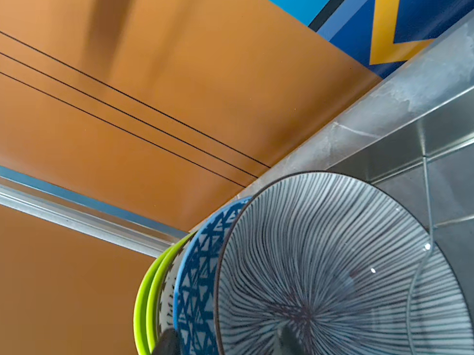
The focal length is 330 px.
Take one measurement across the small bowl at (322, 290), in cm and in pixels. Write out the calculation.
True span: about 11.4 cm
Edge pixels: (214, 313), (468, 313)
Apparent span = 468 - 214 = 254 px
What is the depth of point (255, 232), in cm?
15.1
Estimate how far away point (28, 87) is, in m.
0.444
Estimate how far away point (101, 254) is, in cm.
72.9
